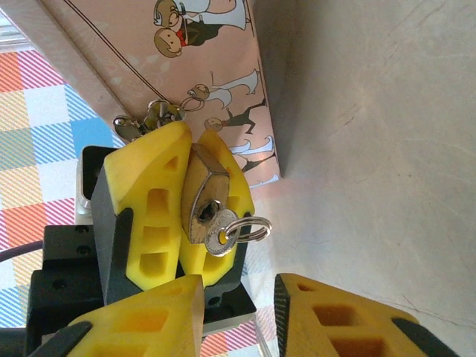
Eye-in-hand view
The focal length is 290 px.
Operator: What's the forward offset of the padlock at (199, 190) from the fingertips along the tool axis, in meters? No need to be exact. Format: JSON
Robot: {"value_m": 0.02}
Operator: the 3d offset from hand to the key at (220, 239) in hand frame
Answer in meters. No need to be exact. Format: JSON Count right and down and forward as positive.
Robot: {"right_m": -0.01, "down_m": 0.00, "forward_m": 0.02}
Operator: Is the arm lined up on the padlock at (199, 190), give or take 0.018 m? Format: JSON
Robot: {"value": false}
